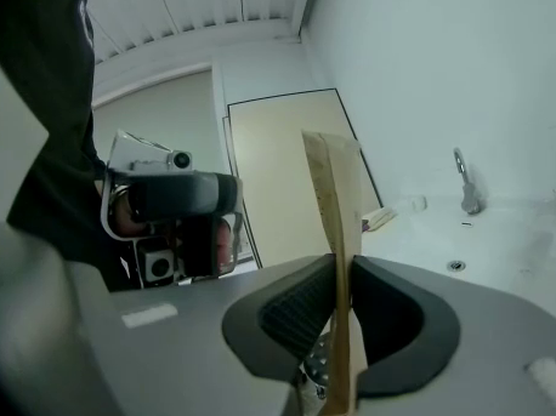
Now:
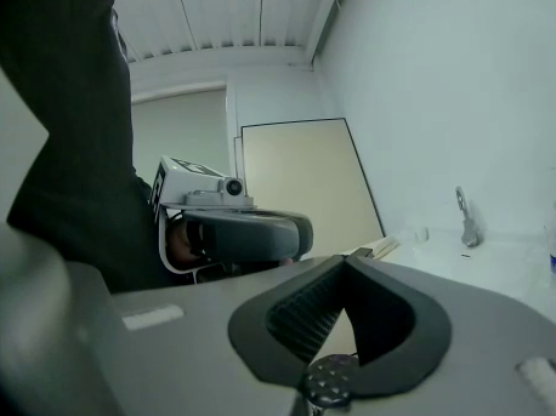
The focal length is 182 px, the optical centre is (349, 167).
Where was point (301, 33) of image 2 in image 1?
[285, 4]
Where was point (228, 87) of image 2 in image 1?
[214, 68]
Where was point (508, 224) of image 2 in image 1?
[512, 189]
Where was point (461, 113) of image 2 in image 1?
[457, 68]
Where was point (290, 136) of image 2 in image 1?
[279, 110]
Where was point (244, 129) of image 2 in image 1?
[231, 107]
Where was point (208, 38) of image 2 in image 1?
[189, 19]
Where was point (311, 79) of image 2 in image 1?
[299, 51]
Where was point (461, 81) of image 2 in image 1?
[455, 33]
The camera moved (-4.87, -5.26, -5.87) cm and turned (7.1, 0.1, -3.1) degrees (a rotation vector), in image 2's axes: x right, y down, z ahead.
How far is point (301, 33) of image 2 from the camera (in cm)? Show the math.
In image 1: (285, 4)
Lens distortion: too large to triangulate
Estimated depth ≈ 183.3 cm
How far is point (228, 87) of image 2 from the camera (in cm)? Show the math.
In image 1: (214, 68)
Lens distortion: too large to triangulate
Estimated depth ≈ 170.9 cm
